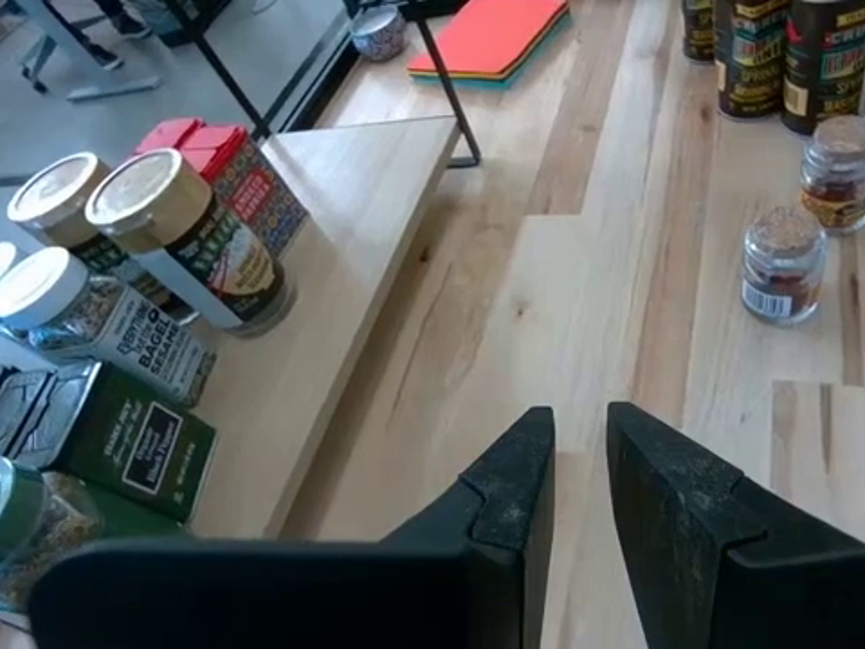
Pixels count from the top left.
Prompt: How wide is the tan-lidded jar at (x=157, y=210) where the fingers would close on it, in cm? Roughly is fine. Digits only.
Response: 5

